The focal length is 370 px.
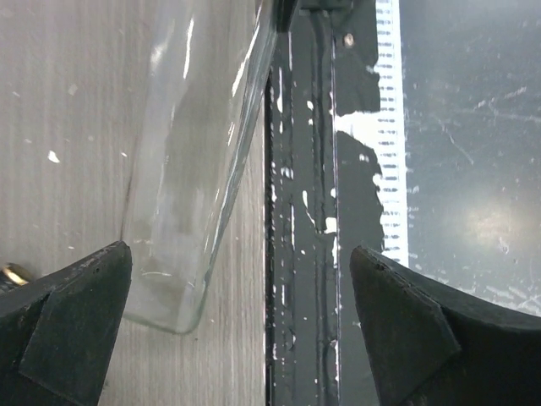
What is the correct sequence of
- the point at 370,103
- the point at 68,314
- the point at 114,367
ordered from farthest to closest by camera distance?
the point at 370,103, the point at 114,367, the point at 68,314

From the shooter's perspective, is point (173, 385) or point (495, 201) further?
point (495, 201)

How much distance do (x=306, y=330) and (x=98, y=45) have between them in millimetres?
323

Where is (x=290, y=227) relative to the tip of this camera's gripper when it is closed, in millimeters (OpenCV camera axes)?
(31, 3, 189)

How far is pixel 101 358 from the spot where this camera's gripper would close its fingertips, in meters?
0.063

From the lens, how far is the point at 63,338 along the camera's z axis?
89mm

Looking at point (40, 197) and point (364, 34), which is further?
point (364, 34)

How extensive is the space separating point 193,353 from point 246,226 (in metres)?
0.121

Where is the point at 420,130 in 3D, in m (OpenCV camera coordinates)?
(0.142, -0.069, 0.358)

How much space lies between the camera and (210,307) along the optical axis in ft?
1.057

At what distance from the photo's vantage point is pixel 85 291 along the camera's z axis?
10.2cm

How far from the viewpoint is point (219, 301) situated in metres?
0.323

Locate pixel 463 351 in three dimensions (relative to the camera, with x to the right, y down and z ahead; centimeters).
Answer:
(3.8, 2.9, 7.3)

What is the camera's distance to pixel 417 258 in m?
0.347

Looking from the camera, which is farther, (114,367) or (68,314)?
(114,367)

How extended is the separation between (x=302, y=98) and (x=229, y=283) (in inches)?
7.27

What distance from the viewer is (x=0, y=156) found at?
0.307 meters

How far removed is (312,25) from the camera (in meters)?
0.354

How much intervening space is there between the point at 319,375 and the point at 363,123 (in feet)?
0.767

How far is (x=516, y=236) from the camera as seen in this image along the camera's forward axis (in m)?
0.361

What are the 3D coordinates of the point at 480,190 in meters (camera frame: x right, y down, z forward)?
(0.199, -0.012, 0.360)

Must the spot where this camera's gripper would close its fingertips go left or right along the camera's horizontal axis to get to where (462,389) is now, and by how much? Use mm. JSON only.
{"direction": "right", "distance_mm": 51}

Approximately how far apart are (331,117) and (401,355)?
27.7cm

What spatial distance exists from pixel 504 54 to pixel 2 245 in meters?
0.506

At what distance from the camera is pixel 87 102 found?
321mm

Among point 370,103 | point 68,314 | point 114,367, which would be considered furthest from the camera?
point 370,103

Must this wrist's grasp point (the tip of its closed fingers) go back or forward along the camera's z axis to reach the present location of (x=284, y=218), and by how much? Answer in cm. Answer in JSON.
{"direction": "forward", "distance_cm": 18.9}
